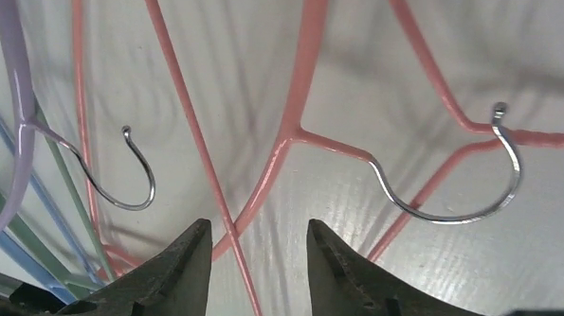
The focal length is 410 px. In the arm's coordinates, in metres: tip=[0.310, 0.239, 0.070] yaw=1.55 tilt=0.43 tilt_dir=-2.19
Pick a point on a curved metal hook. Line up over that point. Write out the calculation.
Curved metal hook: pixel (498, 112)
Where the gripper would land: (301, 148)
Offset right in the image ≈ 0.073 m
Offset up in the image ≈ 0.034 m
Image right, in the arm's axes = (cos(yaw), sin(yaw)) = (cos(1.55), sin(1.55)) = (0.021, 1.000)
Image up, in the arm's axes = (-sin(yaw), cos(yaw)) = (-1.000, 0.021)
Move = offset right × image right + offset up × image up = 0.073 × (0.021, 1.000) + 0.034 × (-1.000, 0.021) = (-0.032, 0.074) m
Target = tip + move = (0.310, 0.239) + (-0.032, 0.074) = (0.278, 0.313) m
Length of the move = √((-0.032)² + 0.074²) = 0.081 m
Lined up already (within 0.02 m)? 0.081 ≥ 0.02, so no
